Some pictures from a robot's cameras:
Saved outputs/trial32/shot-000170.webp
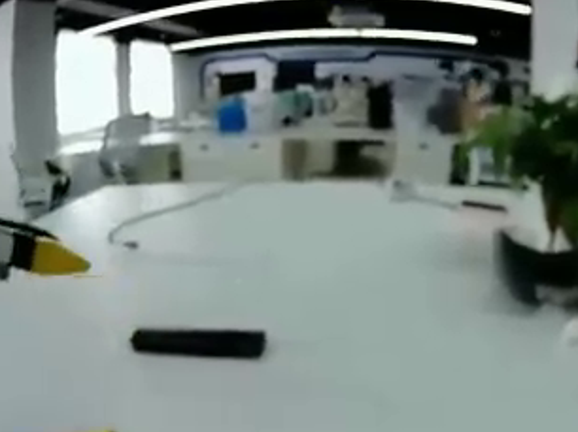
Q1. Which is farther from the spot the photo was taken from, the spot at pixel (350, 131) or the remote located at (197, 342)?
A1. the spot at pixel (350, 131)

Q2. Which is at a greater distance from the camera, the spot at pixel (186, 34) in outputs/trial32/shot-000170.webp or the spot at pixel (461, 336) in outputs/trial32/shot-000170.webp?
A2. the spot at pixel (186, 34) in outputs/trial32/shot-000170.webp

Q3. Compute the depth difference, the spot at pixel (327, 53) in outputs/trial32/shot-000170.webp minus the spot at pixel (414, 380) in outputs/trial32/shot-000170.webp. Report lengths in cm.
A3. approx. 481.1 cm

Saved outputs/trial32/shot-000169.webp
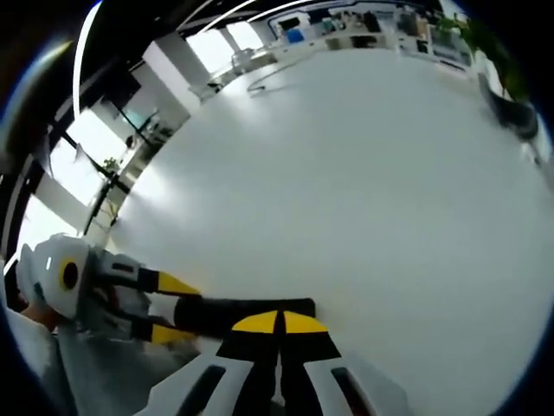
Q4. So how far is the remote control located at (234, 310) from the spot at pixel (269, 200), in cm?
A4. approx. 12.3 cm

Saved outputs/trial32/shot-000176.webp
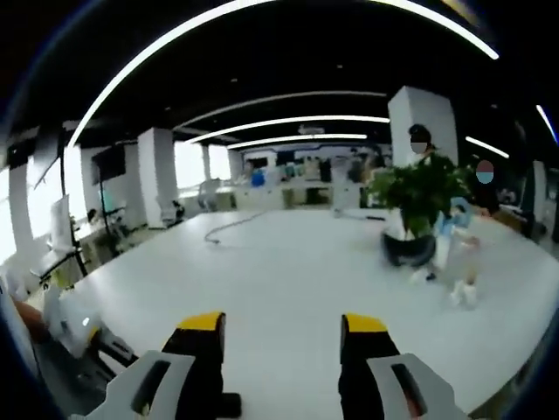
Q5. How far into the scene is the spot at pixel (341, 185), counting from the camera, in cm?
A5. approx. 277.3 cm

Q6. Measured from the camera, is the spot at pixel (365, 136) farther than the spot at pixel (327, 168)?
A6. yes

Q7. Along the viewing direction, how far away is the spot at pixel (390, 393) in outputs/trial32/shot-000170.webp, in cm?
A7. approx. 31.4 cm

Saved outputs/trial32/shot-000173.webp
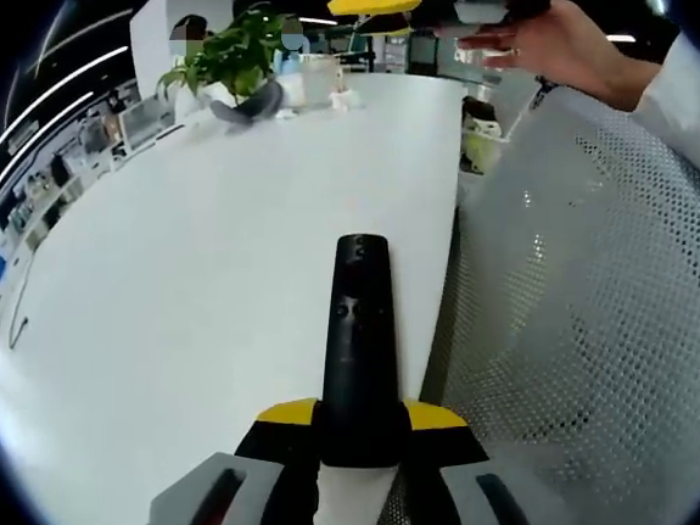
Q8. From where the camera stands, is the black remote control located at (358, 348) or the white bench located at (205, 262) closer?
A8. the black remote control

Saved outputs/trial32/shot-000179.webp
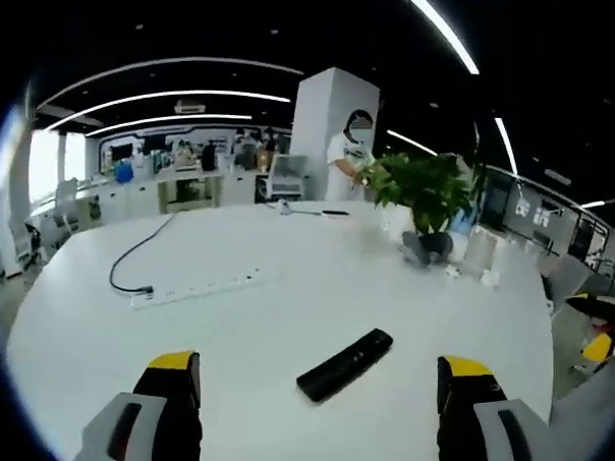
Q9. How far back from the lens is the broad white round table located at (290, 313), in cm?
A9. approx. 32.5 cm

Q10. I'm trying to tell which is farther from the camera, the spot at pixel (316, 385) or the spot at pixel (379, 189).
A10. the spot at pixel (379, 189)

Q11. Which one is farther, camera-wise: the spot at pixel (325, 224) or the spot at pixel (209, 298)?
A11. the spot at pixel (325, 224)

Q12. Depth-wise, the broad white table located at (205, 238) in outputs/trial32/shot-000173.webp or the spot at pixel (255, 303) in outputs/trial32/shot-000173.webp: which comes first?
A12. the spot at pixel (255, 303) in outputs/trial32/shot-000173.webp

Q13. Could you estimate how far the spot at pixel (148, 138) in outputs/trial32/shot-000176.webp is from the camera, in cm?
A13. approx. 320.0 cm

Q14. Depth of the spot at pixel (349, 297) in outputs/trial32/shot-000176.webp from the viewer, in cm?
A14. approx. 35.5 cm

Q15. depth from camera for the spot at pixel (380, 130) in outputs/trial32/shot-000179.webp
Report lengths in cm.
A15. approx. 339.9 cm

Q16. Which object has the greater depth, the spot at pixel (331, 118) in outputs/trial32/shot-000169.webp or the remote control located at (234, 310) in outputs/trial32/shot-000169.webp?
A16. the spot at pixel (331, 118) in outputs/trial32/shot-000169.webp

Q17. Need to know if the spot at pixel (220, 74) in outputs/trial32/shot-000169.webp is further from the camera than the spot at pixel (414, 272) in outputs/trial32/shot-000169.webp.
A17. yes

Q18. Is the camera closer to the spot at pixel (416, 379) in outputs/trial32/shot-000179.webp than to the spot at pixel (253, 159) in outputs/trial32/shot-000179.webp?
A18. yes

